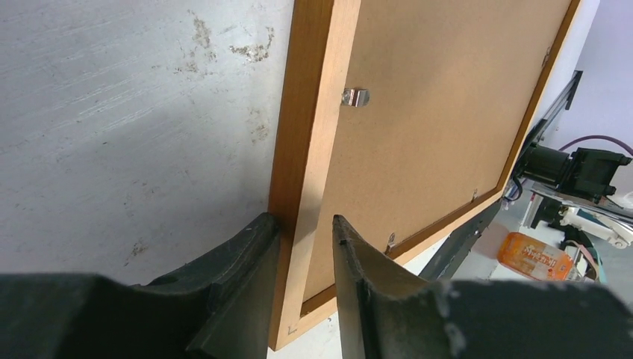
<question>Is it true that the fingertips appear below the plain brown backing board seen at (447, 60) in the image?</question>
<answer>yes</answer>
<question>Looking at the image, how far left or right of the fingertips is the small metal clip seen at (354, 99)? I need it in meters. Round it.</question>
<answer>0.02 to the right</answer>
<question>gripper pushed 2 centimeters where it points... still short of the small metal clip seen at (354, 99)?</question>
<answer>yes</answer>
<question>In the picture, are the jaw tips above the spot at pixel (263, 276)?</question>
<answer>yes</answer>
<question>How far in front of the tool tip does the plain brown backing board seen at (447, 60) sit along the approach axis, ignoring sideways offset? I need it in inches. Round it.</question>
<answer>5</answer>
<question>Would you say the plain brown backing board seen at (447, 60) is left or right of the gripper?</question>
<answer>right</answer>
